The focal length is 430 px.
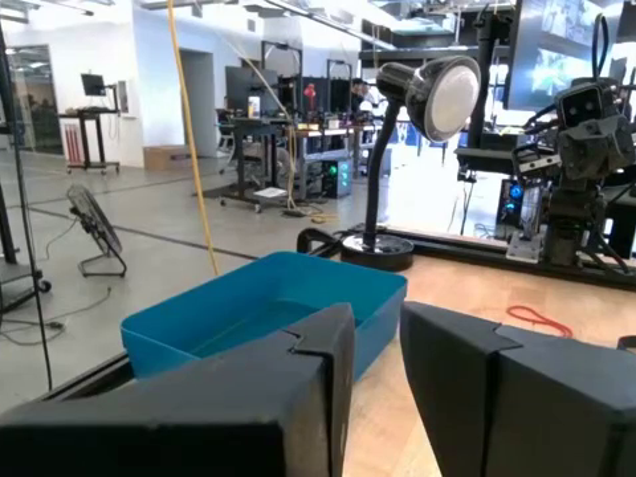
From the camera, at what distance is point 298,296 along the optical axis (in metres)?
0.56

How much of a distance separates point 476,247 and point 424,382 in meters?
0.73

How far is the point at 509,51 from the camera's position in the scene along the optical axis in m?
1.18

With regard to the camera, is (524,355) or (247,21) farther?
(247,21)

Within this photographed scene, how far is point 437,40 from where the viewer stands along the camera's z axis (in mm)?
4755

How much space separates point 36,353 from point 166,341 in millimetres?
2059

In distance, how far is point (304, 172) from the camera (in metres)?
4.68

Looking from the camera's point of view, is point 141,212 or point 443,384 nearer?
point 443,384

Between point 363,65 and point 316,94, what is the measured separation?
81.3 cm

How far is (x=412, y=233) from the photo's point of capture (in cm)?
84.0

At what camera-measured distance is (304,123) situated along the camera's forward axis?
458.2cm

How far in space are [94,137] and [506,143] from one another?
5.47 meters

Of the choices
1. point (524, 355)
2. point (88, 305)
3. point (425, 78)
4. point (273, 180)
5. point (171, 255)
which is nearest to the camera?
point (524, 355)

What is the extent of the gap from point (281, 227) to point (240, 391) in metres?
3.92

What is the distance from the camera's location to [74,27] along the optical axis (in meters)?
5.15

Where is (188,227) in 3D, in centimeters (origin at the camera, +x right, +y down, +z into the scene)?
(-116.2, -10.1, 392.0)

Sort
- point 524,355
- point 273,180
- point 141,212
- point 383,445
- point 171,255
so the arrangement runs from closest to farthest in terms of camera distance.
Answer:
1. point 524,355
2. point 383,445
3. point 171,255
4. point 141,212
5. point 273,180

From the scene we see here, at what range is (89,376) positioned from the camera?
38.6cm

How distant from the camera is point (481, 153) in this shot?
1.30 metres

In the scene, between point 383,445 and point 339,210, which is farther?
point 339,210

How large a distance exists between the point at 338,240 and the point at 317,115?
4.06 metres

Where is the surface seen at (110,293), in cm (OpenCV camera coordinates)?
(-126.4, 33.6, 265.2)

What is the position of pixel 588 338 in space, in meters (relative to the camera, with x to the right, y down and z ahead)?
(0.317, 0.117, 0.486)
